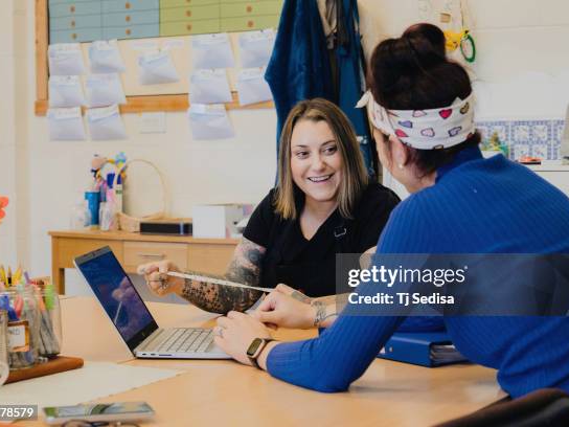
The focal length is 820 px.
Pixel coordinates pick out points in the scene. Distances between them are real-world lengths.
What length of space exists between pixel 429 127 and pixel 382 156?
0.14m

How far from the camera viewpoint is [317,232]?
8.09 ft

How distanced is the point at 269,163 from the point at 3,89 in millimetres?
1625

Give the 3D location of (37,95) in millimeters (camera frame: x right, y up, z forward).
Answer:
(-1359, 646, 4521)

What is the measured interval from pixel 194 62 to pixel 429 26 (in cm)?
271

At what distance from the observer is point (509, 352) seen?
1354 millimetres

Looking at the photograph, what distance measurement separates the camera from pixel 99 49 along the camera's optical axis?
4.32 metres

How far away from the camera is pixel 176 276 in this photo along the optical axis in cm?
221

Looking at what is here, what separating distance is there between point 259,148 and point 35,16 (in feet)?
5.10

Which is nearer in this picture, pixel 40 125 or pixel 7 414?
pixel 7 414

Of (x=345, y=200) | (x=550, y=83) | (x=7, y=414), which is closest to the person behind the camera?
(x=7, y=414)

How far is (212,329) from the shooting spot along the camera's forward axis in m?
1.98

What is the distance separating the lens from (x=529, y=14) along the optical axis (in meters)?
3.54

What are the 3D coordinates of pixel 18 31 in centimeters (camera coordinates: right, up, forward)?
(-146, 100, 452)

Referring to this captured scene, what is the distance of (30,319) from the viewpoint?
155 centimetres

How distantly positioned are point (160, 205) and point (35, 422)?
9.81ft

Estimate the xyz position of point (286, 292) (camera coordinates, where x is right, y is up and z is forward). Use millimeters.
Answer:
(4, -194, 2027)

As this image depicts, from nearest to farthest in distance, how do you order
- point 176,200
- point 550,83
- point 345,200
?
point 345,200 < point 550,83 < point 176,200

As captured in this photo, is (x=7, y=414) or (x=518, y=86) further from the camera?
(x=518, y=86)

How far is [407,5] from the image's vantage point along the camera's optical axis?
12.2 ft

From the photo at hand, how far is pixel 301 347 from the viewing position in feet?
4.92

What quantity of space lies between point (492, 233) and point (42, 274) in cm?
364

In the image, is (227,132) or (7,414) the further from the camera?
(227,132)
